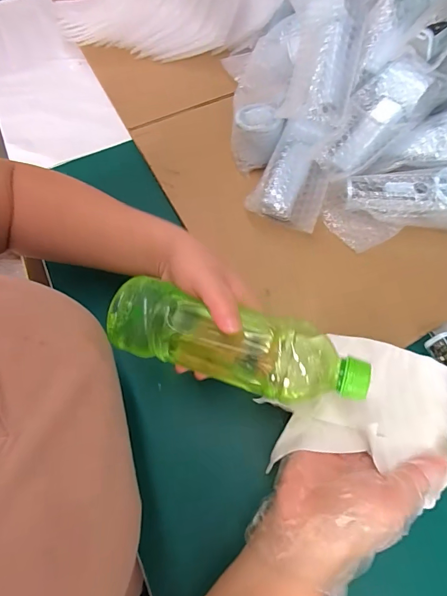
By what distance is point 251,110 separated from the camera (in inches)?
17.44

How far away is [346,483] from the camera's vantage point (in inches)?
10.55

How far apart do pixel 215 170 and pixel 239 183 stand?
37 mm

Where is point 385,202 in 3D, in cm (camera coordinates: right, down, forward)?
(19.1, -11.4, 41.4)

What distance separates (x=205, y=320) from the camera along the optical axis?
30.8 cm

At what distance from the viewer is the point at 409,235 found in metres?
0.432

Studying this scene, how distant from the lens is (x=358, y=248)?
43.0 centimetres

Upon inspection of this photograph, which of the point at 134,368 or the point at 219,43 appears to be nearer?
the point at 134,368

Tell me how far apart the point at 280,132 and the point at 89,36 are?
1.216ft

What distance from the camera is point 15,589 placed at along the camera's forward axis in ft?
0.671

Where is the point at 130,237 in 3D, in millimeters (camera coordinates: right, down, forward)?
(-87, -61, 357)

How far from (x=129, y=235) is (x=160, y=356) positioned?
0.118 m

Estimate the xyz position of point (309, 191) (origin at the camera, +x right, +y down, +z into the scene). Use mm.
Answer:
(103, -128, 423)

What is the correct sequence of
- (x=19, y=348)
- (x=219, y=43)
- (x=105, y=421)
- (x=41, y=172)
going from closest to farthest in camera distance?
(x=19, y=348) < (x=105, y=421) < (x=41, y=172) < (x=219, y=43)

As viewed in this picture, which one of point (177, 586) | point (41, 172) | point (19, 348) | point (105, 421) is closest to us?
point (19, 348)

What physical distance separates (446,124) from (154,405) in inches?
17.62

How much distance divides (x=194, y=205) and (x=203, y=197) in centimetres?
1.7

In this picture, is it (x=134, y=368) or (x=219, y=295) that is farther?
(x=134, y=368)

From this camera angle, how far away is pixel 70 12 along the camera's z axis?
52.6 cm

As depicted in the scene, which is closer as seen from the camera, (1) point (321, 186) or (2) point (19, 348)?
(2) point (19, 348)

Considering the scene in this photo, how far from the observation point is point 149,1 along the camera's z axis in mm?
513

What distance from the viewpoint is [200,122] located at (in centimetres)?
52.6

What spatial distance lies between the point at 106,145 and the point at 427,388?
503mm
